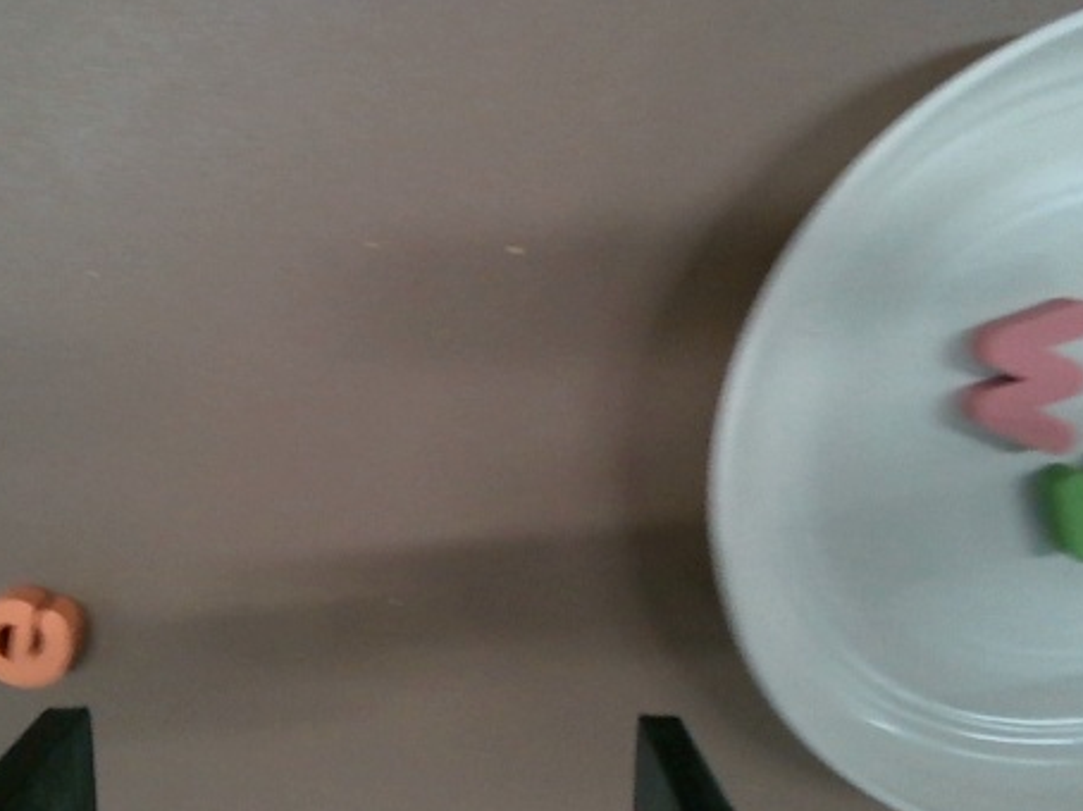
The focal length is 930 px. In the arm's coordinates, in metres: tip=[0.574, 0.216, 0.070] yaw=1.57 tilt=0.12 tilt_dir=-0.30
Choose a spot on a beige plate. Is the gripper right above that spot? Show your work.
Beige plate: at (809, 611)
Going straight down, the gripper lands at: (397, 567)
Offset right in the image ≈ 0.101 m
Offset up in the image ≈ -0.007 m
Image right, in the arm's axes = (cos(yaw), sin(yaw)) = (cos(1.57), sin(1.57)) = (0.001, 1.000)
Image up, in the arm's axes = (-sin(yaw), cos(yaw)) = (-1.000, 0.001)
Move = offset right × image right + offset up × image up = 0.101 × (0.001, 1.000) + (-0.007) × (-1.000, 0.001) = (0.007, 0.101) m
Goal = tip + move = (0.574, 0.216) + (0.007, 0.101) = (0.581, 0.317) m
Distance to move = √(0.007² + 0.101²) = 0.101 m
Lined up (within 0.02 m)? 0.101 ≥ 0.02, so no
